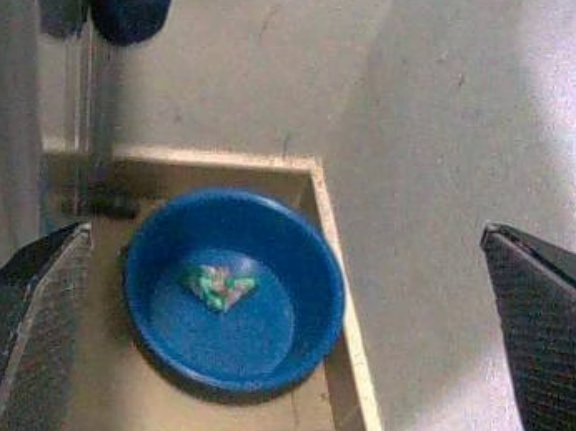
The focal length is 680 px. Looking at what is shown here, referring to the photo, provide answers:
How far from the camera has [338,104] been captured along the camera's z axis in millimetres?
869

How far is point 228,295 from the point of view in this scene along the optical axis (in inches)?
34.74

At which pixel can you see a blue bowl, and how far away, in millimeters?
(233, 288), 889 millimeters

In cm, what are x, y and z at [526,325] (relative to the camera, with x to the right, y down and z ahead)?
(3.4, 1.6, 10.3)

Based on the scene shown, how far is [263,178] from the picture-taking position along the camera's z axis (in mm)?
945

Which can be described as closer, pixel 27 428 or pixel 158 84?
pixel 27 428

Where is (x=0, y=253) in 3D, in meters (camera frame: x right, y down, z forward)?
(-0.079, 0.011, 0.178)

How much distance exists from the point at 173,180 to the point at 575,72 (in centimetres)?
58.5

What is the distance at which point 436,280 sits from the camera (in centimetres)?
60.6

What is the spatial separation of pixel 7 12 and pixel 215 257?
0.79 meters

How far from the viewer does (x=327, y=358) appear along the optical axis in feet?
2.77

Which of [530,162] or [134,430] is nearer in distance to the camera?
[530,162]

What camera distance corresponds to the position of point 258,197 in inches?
34.15

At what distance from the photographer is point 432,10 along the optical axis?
24.18 inches

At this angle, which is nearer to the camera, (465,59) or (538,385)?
(538,385)

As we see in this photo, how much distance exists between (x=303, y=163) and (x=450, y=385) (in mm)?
419

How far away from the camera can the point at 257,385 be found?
2.539ft

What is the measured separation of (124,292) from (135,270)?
0.115 ft
